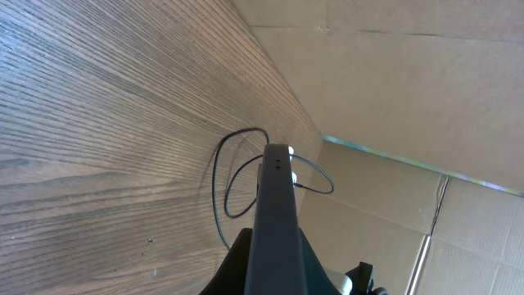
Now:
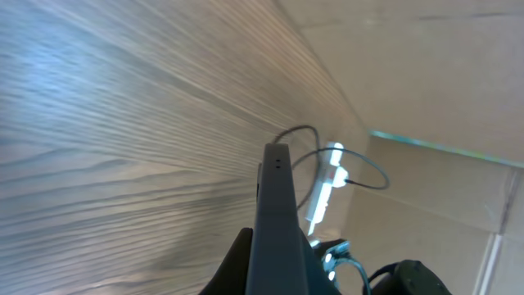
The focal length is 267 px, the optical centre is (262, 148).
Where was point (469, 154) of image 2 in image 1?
[409, 162]
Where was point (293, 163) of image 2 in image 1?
[241, 165]
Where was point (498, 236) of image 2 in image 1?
[428, 237]
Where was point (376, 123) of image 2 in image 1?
[328, 128]
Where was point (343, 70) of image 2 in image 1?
[296, 74]
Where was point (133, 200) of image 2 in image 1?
[37, 206]
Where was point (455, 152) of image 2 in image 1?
[397, 160]
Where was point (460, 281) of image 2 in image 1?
[395, 279]
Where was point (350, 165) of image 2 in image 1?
[302, 169]
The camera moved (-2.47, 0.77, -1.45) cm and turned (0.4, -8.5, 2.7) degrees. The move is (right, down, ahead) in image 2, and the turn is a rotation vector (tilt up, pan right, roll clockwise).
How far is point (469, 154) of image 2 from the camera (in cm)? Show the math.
Match in image 1: (409, 162)
Lens distortion: small
Corrected for the turn = (409, 162) rotated by (-0.4, 8.5, -2.7) degrees = (466, 157)
Disparity in x = 466 − 469 = -3 px, too small to triangulate
Estimated depth ≈ 85.3 cm
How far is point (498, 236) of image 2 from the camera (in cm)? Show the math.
Match in image 1: (428, 237)
Lens distortion: small
Corrected for the turn = (428, 237) rotated by (-0.4, 8.5, -2.7) degrees = (494, 240)
Disparity in x = 494 − 498 = -4 px, too small to triangulate
Estimated depth ≈ 79.2 cm
